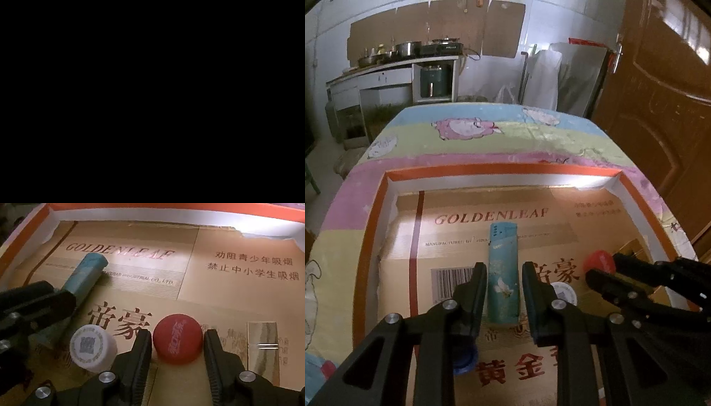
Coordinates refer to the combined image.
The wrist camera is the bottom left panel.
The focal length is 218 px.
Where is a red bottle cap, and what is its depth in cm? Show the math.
Pixel: (179, 338)
Edges: (177, 313), (177, 364)
Size in pixels = 364 − 313 = 51 px
Actual size ≈ 3.0 cm
Distance = focal length × actual size / size in pixels = 218 × 3.0 / 51 = 12.8 cm
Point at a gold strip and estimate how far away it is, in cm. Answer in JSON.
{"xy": [262, 346], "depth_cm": 11.9}
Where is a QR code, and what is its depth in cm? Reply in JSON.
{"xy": [89, 346], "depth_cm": 12.1}
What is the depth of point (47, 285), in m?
0.141
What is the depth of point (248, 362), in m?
0.115
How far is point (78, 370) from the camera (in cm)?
12.6
